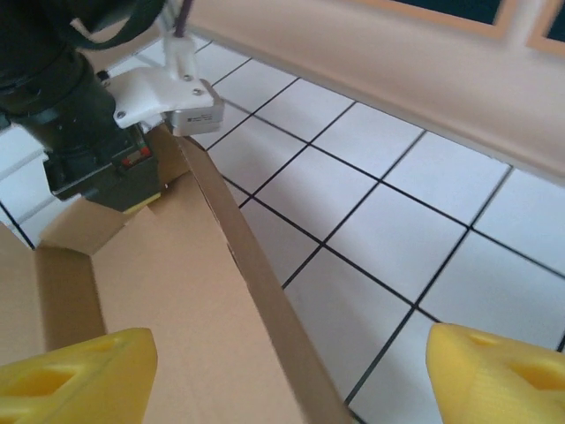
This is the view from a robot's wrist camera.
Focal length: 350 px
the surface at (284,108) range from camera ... 0.469 m
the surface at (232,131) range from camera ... 0.455 m
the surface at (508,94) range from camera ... 0.355 m
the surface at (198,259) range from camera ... 0.284 m
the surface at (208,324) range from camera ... 0.261 m
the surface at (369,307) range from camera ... 0.300 m
